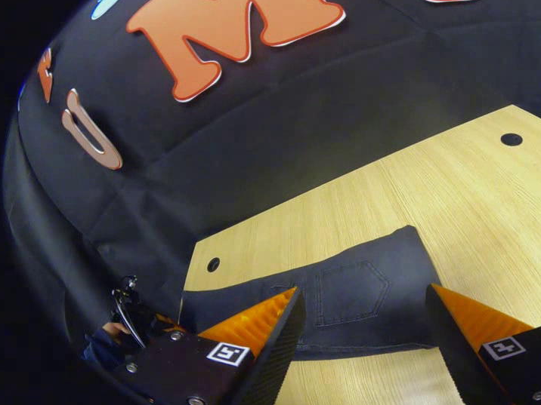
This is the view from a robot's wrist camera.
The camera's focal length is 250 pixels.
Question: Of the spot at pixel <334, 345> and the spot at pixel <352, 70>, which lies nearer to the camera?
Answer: The spot at pixel <334, 345>, it seems.

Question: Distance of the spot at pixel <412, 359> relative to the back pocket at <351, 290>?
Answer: Just about 6.1 inches.

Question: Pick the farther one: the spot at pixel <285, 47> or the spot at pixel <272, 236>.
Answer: The spot at pixel <272, 236> lies farther out.

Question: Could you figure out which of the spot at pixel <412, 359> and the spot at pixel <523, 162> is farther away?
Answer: The spot at pixel <523, 162> is more distant.

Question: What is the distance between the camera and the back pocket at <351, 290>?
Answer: I'd say 13.2 inches.

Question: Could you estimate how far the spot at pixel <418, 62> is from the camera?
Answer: That's 13.3 inches.

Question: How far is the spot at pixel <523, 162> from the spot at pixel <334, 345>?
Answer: About 20.7 inches apart.

